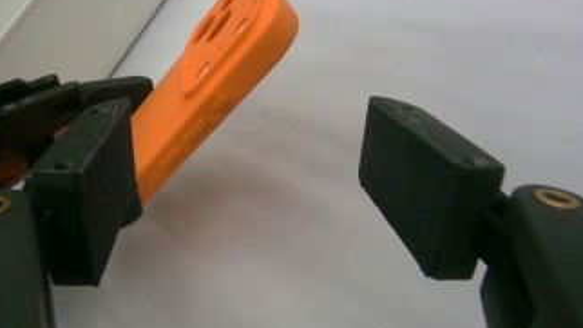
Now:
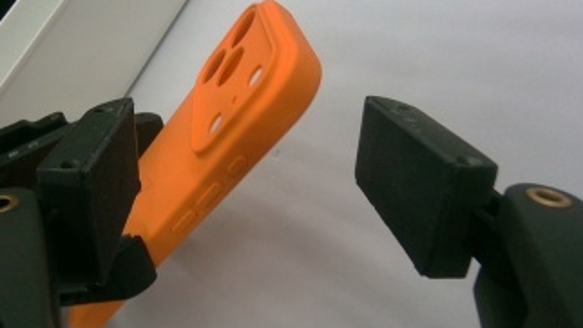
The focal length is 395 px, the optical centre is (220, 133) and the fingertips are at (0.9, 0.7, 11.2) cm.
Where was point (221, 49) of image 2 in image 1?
[212, 15]
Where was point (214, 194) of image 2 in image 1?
[200, 131]
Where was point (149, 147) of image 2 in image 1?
[139, 107]
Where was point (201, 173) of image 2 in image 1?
[188, 111]
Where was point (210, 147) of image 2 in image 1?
[197, 89]
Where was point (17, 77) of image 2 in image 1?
[17, 28]
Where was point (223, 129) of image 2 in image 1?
[209, 73]
